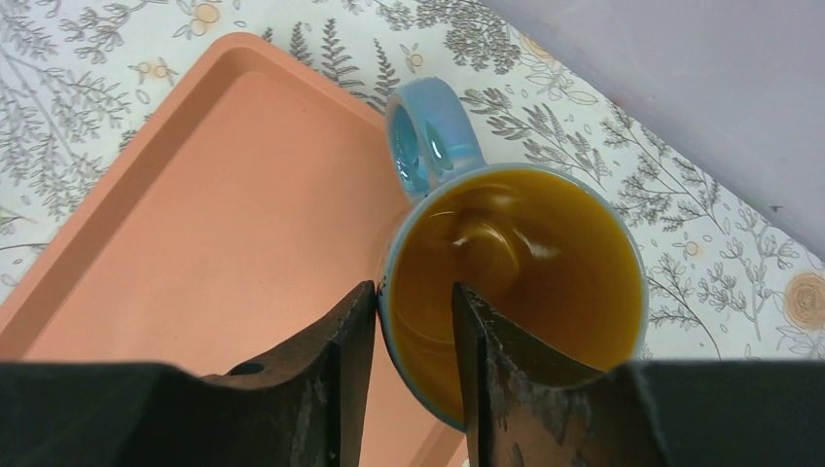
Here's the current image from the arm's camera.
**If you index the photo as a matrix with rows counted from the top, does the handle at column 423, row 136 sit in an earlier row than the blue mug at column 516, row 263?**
yes

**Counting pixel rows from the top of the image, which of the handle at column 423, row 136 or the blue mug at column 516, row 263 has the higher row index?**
the blue mug

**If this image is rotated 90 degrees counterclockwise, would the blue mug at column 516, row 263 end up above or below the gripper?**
above

